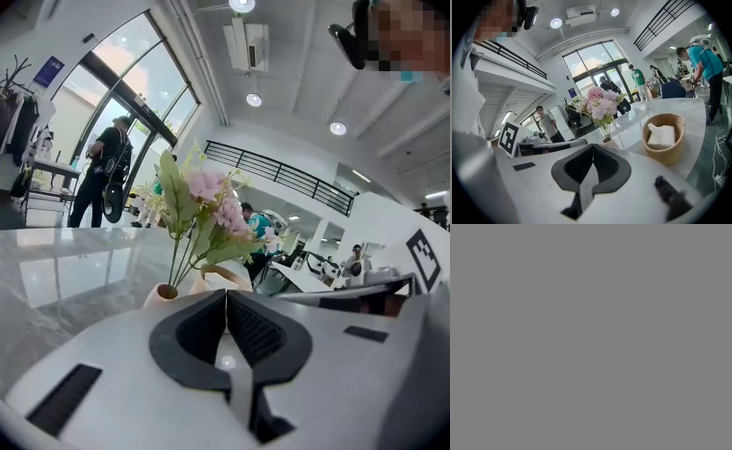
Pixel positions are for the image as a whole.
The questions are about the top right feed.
Find the distance between the flowers at pixel (x=600, y=104) and the camera. (Unit: m)
The camera sees the flowers at pixel (x=600, y=104) at a depth of 0.16 m.
Pixel (x=590, y=72): more than 2.7 m from the lens or not?
yes
What's the distance to pixel (x=626, y=137) from the camera position, in m?
The estimated depth of pixel (x=626, y=137) from the camera is 0.38 m.
